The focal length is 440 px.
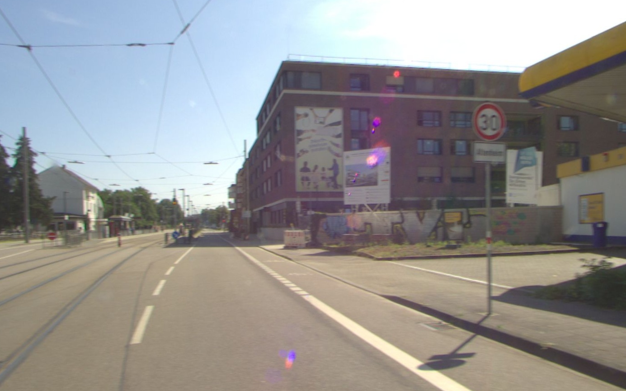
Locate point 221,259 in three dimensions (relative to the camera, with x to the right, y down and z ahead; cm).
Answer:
(-441, 298, 2151)

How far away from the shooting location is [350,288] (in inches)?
450

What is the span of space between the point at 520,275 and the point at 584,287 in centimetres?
414

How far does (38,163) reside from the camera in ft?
239

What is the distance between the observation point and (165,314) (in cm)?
791

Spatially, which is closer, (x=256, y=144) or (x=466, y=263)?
(x=466, y=263)

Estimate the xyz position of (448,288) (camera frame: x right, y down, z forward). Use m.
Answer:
(3.31, 2.18, 10.60)

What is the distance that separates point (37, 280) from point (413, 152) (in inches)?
1553

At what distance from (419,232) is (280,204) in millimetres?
26517

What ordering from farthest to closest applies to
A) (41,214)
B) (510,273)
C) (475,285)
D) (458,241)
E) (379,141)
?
1. (41,214)
2. (379,141)
3. (458,241)
4. (510,273)
5. (475,285)

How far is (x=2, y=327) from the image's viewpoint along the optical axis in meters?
6.97

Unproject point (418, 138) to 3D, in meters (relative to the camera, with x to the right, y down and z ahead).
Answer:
(11.38, -5.75, 47.63)

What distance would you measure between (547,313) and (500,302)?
1.22m

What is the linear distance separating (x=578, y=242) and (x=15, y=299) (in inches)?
814

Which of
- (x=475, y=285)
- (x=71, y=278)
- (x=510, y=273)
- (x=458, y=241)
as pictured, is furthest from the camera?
(x=458, y=241)

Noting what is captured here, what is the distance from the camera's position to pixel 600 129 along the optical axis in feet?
167

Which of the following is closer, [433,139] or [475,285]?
[475,285]

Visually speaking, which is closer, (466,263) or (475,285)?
(475,285)

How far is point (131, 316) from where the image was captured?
25.4ft

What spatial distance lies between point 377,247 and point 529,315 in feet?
52.5

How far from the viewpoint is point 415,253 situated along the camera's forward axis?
59.1 feet

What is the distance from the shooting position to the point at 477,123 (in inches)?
282

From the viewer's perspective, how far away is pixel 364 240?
85.4ft
